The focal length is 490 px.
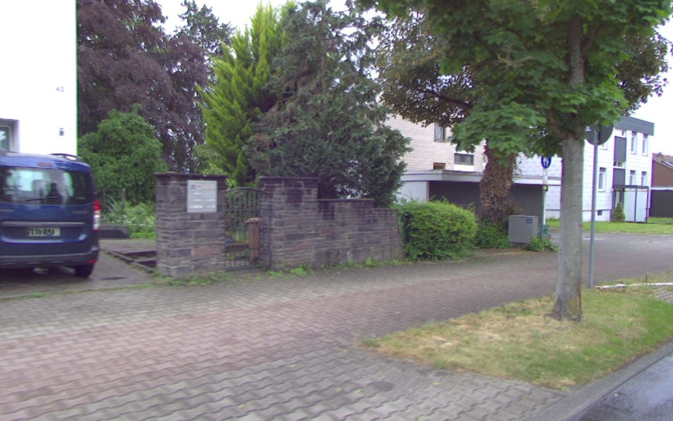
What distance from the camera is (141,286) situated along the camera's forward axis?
6.85 m

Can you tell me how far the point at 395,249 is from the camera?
1165 cm

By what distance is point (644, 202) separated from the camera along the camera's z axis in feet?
123

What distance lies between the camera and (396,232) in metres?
11.7

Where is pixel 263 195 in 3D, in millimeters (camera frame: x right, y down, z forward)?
(-1335, -265, 8953)

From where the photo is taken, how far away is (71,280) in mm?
6828

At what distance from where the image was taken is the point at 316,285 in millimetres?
7807

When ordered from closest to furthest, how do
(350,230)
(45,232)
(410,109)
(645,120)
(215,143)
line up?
(45,232) < (350,230) < (215,143) < (410,109) < (645,120)

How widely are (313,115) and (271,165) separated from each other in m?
1.64

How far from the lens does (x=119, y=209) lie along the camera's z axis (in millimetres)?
14024

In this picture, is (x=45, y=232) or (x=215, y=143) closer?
(x=45, y=232)

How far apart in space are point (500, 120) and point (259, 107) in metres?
9.70

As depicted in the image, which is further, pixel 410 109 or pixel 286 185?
pixel 410 109

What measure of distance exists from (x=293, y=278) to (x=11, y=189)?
5.38 meters

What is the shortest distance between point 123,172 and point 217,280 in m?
9.09

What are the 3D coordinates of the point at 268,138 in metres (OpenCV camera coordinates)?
(-1.75, -1.78, 12.62)

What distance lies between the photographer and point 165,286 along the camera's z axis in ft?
22.8

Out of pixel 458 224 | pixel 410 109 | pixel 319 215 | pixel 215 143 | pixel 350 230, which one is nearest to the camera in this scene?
pixel 319 215

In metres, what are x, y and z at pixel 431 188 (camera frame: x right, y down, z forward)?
(3.76, -0.83, 20.52)

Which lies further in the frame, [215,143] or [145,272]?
[215,143]

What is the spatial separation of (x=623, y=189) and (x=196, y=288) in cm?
3864

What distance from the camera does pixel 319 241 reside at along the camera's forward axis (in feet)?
31.8

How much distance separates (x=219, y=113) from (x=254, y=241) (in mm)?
5848
